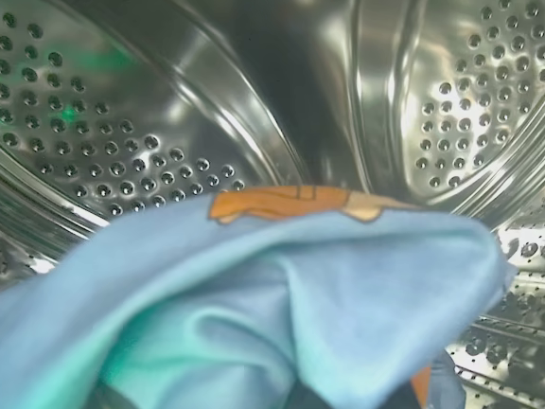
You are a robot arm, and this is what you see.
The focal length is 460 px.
From where the picture was taken, point (536, 101) is about 35cm away.
The distance from the camera to point (60, 224) is 39cm.
In this photo, of point (526, 341) and point (84, 105), the more distant one is point (84, 105).
Relative to the camera, point (0, 110) sits at a depth of 36cm.
